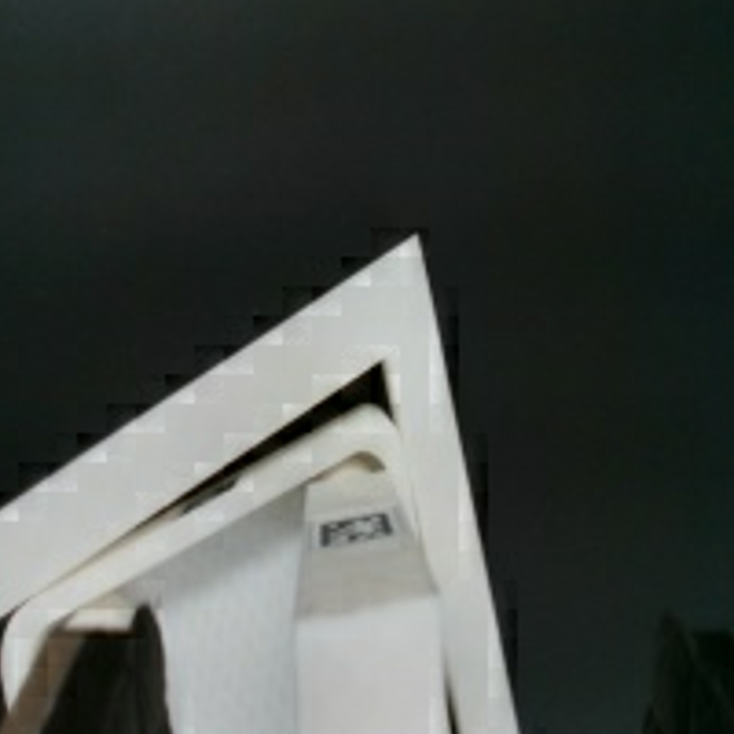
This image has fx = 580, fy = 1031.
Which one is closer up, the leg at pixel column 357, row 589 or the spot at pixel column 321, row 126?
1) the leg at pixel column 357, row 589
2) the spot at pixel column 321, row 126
1
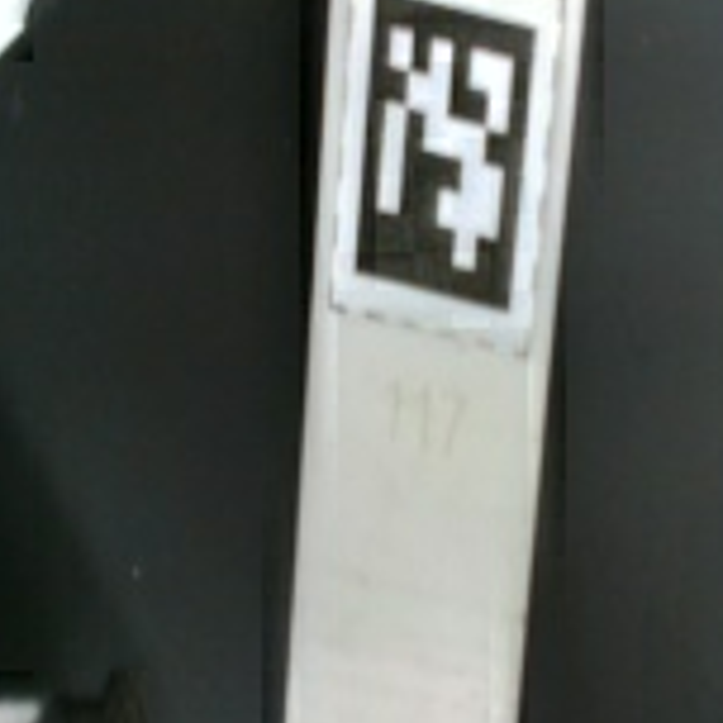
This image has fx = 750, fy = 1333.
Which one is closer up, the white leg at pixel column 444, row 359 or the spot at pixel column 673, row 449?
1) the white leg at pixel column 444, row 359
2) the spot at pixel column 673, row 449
1
